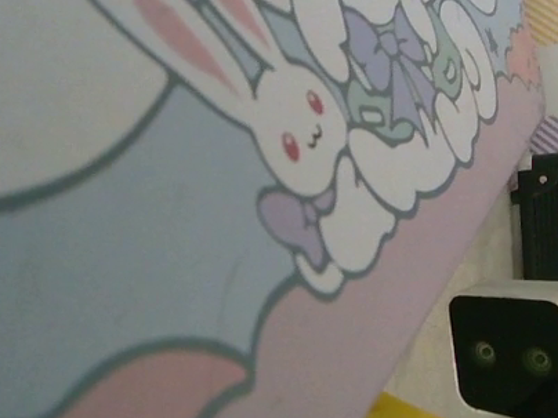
From where the picture was taken, pixel (540,13) is about 66.2 cm away.
In camera coordinates, pixel (479,357) has a depth of 18.5 cm.
The 3D distance between pixel (500,415) and pixel (479,357) comes to 2.1 cm.
distance from pixel (542,297) to pixel (531,249) is roughly 34.8 cm
The camera is separated from pixel (421,341) by 30.3 cm.
From the camera's viewpoint, the closer of pixel (542,297) and pixel (540,232) is pixel (542,297).
The depth of pixel (531,249) is 48.7 cm.
Pixel (500,415) lies at roughly 18.4 cm from the camera.
